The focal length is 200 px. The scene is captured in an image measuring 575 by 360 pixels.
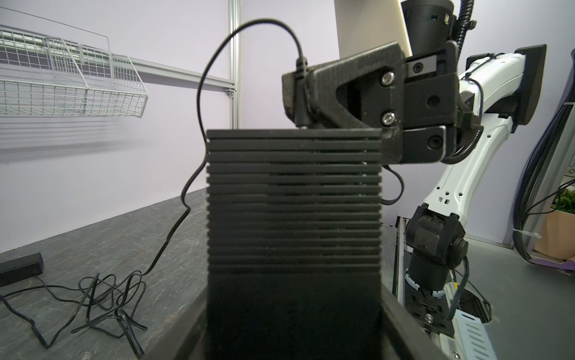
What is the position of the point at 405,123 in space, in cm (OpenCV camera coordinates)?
(7.1, -3.1, 12.6)

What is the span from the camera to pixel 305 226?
0.07m

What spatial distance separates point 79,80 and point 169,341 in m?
0.67

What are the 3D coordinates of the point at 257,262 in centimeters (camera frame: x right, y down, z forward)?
(-1.2, 2.7, 6.9)

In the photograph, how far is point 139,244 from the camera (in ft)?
1.52

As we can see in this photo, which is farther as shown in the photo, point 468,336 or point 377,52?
point 468,336

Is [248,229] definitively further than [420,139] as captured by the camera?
No

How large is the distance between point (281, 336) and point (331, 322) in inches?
0.70

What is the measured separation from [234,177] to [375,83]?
0.325 feet

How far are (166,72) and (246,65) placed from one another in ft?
1.13

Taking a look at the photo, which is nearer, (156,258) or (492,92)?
(492,92)

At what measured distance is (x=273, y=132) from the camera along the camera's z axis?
2.75 inches

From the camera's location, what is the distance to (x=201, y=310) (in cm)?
7.1

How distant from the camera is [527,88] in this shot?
12.84 inches

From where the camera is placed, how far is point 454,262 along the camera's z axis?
1.090 feet

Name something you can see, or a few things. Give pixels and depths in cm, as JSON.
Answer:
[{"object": "switch", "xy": [294, 202], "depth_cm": 7.0}, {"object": "black plug", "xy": [301, 93], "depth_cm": 8.3}]

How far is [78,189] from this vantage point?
0.52 metres

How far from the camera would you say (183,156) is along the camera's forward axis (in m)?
0.76
